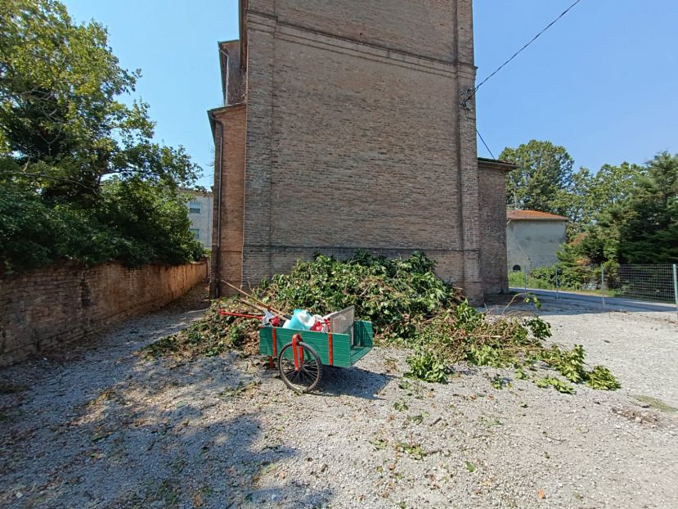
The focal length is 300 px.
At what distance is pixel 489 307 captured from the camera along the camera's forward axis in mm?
11789

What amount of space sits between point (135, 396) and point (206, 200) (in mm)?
38661

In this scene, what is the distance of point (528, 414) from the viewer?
12.3 feet

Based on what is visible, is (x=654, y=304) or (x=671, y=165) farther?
(x=671, y=165)

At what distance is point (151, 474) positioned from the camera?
272 cm

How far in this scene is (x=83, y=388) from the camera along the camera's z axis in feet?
15.1

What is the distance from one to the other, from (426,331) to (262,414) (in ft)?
14.0

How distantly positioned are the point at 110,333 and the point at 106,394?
4.12 metres

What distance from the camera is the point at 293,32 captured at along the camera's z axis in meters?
10.4

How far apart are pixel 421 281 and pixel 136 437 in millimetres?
7022

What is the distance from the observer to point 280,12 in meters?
10.4

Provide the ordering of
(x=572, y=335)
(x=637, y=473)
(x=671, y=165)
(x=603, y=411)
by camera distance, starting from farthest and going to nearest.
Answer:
1. (x=671, y=165)
2. (x=572, y=335)
3. (x=603, y=411)
4. (x=637, y=473)

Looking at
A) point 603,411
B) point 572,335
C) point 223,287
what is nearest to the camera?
point 603,411

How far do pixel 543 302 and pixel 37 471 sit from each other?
16548mm

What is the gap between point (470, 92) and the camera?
12.1 metres

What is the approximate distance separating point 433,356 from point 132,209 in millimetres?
11364

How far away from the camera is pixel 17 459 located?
295cm

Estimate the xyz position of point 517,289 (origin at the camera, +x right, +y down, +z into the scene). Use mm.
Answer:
(12957, 2526, 22141)

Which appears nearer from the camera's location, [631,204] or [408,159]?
[408,159]

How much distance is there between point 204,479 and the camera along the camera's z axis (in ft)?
8.73

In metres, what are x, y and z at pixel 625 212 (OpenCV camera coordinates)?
(16.85, -2.48, 17.94)

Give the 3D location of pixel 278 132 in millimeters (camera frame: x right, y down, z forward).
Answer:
(-2001, -4042, 10070)

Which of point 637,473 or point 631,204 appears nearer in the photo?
point 637,473
